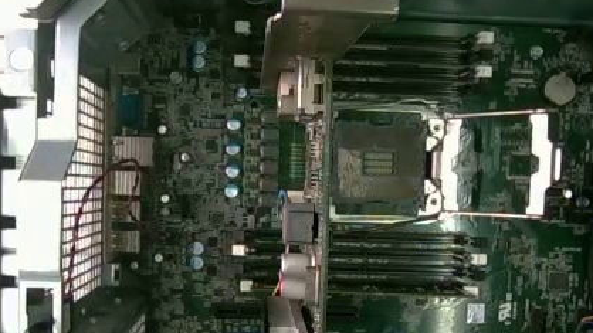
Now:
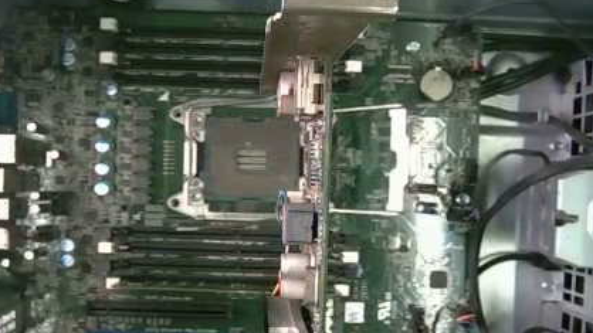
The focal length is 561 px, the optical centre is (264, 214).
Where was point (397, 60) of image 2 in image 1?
[520, 65]
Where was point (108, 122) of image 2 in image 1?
[238, 125]
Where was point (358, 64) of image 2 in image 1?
[488, 69]
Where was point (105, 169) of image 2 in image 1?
[235, 172]
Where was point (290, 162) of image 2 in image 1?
[416, 165]
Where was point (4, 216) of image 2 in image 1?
[136, 219]
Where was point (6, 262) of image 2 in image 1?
[135, 265]
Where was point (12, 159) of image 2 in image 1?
[149, 162]
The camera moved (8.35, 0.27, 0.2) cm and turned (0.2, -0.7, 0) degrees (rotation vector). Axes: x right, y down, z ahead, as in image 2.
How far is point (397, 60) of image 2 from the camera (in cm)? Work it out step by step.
In image 1: (520, 65)
Lens distortion: small
Without the rotation = (520, 65) rotated by (-0.2, 0.7, 0) degrees = (528, 66)
Disparity in x = 528 − 397 = 131 px
Pixels from centre = 528 − 264 = 264 px
Depth = (focal length × move right − pixels from centre × move ahead) ÷ disparity = (561 × 8.35 − 264 × 0.2) ÷ 131 = (4684.35 − 52.8) ÷ 131 = 4631.55 ÷ 131 = 35.4 cm
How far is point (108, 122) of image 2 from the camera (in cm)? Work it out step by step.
In image 1: (238, 125)
Lens distortion: small
Without the rotation = (238, 125) rotated by (-0.2, 0.7, 0) degrees = (245, 127)
Disparity in x = 245 − 108 = 137 px
Pixels from centre = 245 − 264 = -19 px
Depth = (focal length × move right − pixels from centre × move ahead) ÷ disparity = (561 × 8.35 − (-19) × 0.2) ÷ 137 = (4684.35 − (-3.8)) ÷ 137 = 4688.15 ÷ 137 = 34.2 cm
